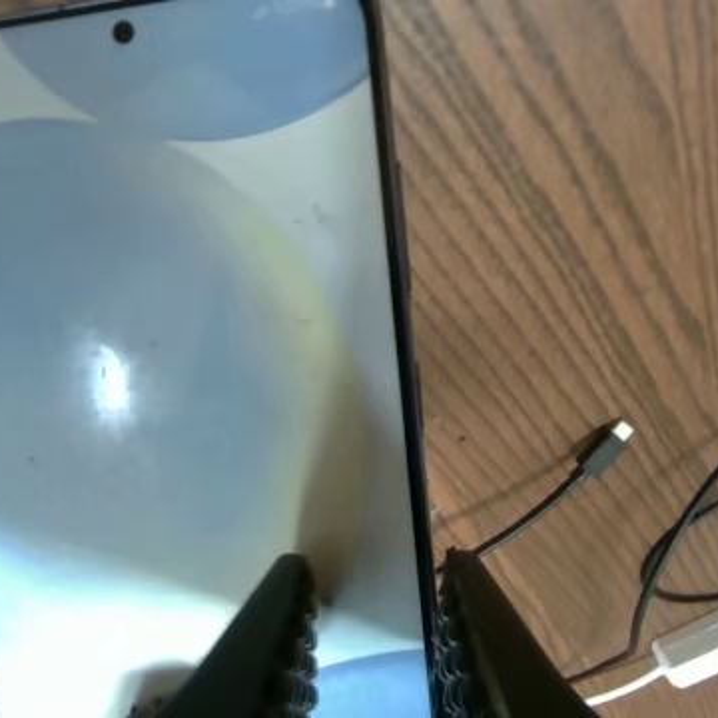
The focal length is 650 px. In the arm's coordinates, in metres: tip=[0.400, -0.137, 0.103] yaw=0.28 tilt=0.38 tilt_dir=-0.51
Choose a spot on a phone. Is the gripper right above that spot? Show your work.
Phone: pixel (150, 138)
Spot straight below the gripper: (348, 589)
Error right in the picture ≈ -0.016 m
Error up in the picture ≈ 0.057 m
Picture right, in the arm's axes = (cos(yaw), sin(yaw)) = (cos(0.28), sin(0.28)) = (0.961, 0.276)
Picture up, in the arm's axes = (-sin(yaw), cos(yaw)) = (-0.276, 0.961)
Move = error right × picture right + error up × picture up = -0.016 × (0.961, 0.276) + 0.057 × (-0.276, 0.961) = (-0.031, 0.050) m
New position = tip + move = (0.400, -0.137) + (-0.031, 0.050) = (0.369, -0.087) m
Length of the move = √((-0.031)² + 0.050²) = 0.059 m
Lined up (within 0.02 m)? 0.059 ≥ 0.02, so no
